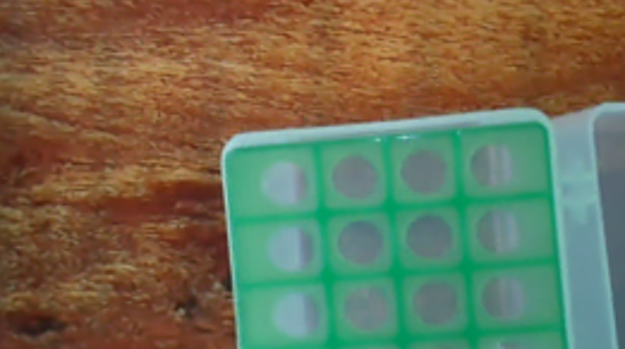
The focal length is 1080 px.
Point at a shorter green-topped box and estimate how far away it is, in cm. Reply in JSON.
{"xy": [393, 225], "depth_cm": 27.5}
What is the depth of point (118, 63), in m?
0.413
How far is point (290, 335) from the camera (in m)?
0.275
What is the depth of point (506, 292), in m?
0.273
